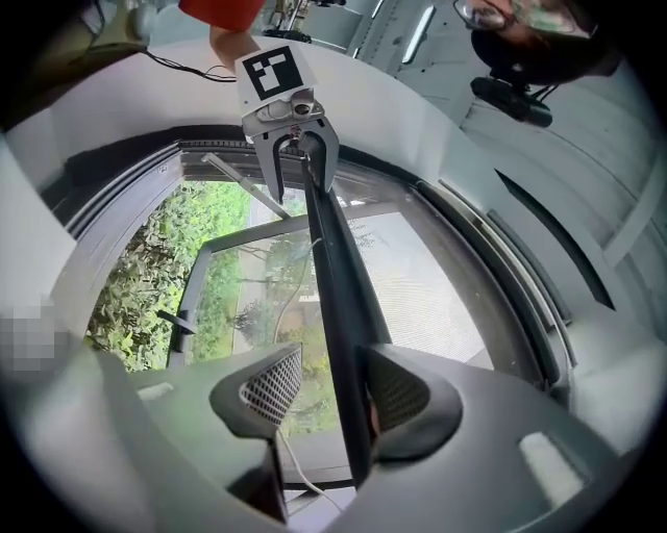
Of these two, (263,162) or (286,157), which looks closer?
(263,162)

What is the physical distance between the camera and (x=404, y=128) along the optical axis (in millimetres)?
371

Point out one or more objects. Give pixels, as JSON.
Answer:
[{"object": "bar", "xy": [339, 280]}]

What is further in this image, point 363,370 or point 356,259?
point 356,259

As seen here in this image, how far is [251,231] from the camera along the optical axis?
20.08 inches

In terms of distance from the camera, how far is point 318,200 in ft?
0.591

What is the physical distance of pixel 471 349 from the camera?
245 mm

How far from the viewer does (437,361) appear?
0.201 feet

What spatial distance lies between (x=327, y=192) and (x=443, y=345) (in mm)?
355

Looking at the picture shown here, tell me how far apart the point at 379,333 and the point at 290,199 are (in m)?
0.503

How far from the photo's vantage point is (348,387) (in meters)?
0.087

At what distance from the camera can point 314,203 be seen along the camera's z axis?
176 mm

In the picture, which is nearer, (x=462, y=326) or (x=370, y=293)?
(x=370, y=293)

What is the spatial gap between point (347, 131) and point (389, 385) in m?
0.536

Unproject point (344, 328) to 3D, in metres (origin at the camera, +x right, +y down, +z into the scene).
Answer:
(0.008, 0.042, 0.104)

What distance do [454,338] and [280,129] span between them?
1.539 ft

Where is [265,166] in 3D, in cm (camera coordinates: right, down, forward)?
(-8.8, -13.1, 17.5)

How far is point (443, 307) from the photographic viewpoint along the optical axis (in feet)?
1.009
